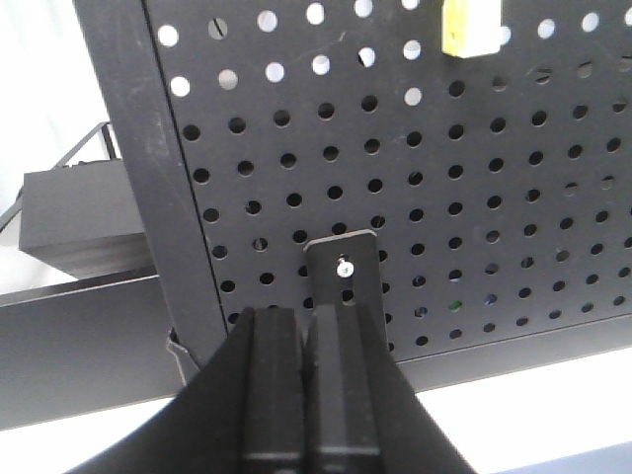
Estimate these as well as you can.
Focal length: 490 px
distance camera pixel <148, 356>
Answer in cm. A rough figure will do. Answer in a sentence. In this image, the depth of pixel <148, 356> is roughly 24 centimetres.
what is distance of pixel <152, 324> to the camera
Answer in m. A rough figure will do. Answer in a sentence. Looking through the camera, pixel <152, 324> is about 0.23 metres away.
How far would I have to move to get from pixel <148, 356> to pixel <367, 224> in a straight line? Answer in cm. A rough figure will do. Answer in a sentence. The 3D distance between pixel <148, 356> and pixel <367, 224> comes to 13 centimetres.
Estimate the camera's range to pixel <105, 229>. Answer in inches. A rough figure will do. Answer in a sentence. Relative to the camera, pixel <105, 229> sits at a depth of 9 inches.
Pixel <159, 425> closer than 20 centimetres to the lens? yep
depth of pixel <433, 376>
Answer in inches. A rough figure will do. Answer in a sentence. Measured from the camera, pixel <433, 376> is 9 inches away.
